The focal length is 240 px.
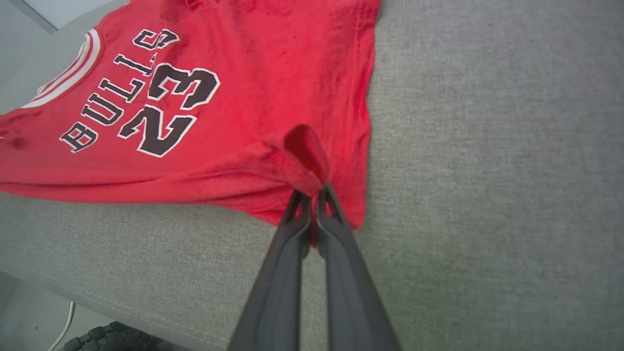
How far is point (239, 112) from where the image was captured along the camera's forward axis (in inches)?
7.34

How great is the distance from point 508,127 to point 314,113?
0.389 ft

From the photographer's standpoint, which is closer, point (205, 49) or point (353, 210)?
point (353, 210)

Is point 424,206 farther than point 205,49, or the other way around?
point 205,49

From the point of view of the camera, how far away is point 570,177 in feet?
0.398

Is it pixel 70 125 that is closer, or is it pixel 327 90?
pixel 327 90

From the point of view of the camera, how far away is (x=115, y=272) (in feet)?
0.578

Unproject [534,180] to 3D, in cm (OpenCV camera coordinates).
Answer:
(12.2, 0.4, 12.6)

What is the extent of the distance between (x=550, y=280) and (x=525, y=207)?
3.7cm

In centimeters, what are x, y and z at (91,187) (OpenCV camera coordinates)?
(-19.0, 1.2, 19.9)

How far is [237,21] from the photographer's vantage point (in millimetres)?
227

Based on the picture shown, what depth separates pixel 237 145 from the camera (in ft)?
0.573

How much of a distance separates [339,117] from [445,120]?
0.067 metres

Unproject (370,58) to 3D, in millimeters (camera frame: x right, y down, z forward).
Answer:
(44, -86, 176)

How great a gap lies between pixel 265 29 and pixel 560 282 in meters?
0.274

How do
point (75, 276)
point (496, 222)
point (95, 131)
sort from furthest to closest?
1. point (95, 131)
2. point (75, 276)
3. point (496, 222)

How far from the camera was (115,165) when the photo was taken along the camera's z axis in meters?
0.199

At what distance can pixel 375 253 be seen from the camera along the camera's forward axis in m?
0.135

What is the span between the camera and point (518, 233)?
120mm

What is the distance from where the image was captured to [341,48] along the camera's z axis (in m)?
0.181

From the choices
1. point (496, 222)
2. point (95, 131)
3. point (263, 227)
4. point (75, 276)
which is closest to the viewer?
point (496, 222)

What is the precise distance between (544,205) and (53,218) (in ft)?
1.236

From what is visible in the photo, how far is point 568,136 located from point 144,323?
0.964 ft
